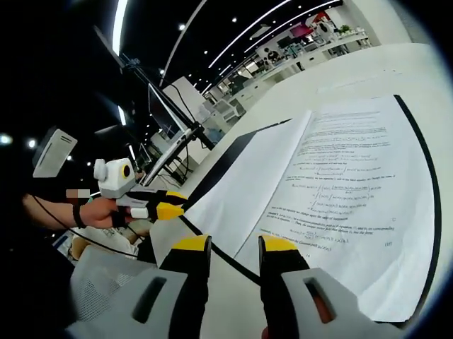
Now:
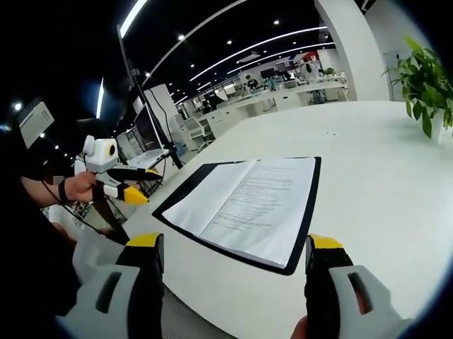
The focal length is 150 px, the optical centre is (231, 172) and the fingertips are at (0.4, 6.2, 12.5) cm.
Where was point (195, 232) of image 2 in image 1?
[230, 247]
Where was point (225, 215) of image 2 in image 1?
[283, 212]
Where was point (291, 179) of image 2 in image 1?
[381, 126]
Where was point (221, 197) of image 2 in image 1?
[270, 176]
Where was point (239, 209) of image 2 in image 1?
[309, 195]
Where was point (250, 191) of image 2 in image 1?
[320, 156]
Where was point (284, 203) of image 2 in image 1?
[395, 172]
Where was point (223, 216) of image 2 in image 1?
[279, 214]
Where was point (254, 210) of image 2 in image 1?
[342, 195]
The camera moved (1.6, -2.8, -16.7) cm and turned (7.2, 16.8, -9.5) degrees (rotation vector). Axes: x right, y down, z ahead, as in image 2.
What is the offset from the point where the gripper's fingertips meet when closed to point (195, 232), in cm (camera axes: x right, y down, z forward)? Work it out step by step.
Same point in image 1: (230, 247)
Lens distortion: small
Corrected for the turn = (230, 247) rotated by (-7.2, -16.8, 9.5) degrees = (167, 273)
Parallax in y = 273 - 232 = 41 px
Pixels from centre = 273 - 172 = 101 px
Depth = (focal length · move down - pixels from centre · move ahead) / parallax = (150 · (-2.8) - 101 · (-16.7)) / 41 = (-420 - (-1686.7)) / 41 = 1266.7 / 41 = 30.9 cm
Right of the camera ≈ -8.1 cm
Down from the camera ≈ 13.3 cm
Offset = (right, down, depth) - fingertips = (-8.1, 13.3, 30.9) - (0.4, 6.2, 12.5) = (-8.5, 7.1, 18.4) cm
Between the fingers? no
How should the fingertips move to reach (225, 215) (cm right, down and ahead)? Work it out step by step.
Same point in image 1: (283, 212)
Lens distortion: small
Corrected for the turn = (283, 212) rotated by (-7.2, -16.8, 9.5) degrees = (230, 235)
Parallax in y = 235 - 215 = 20 px
Pixels from centre = 235 - 172 = 63 px
Depth = (focal length · move down - pixels from centre · move ahead) / parallax = (150 · (-2.8) - 63 · (-16.7)) / 20 = (-420 - (-1052.1)) / 20 = 632.1 / 20 = 31.6 cm
Right of the camera ≈ -1.4 cm
Down from the camera ≈ 9.3 cm
Offset = (right, down, depth) - fingertips = (-1.4, 9.3, 31.6) - (0.4, 6.2, 12.5) = (-1.8, 3.1, 19.1) cm
Between the fingers? no
